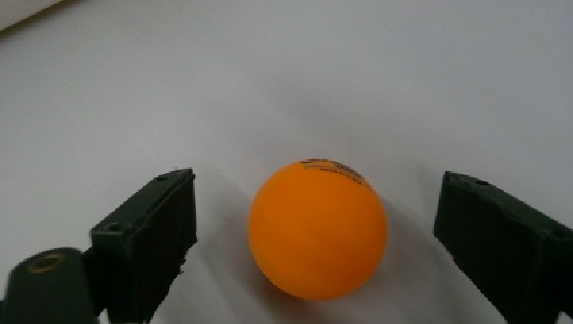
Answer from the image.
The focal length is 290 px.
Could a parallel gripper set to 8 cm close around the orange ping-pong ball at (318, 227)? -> yep
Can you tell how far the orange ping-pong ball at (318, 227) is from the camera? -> Around 7.4 cm.
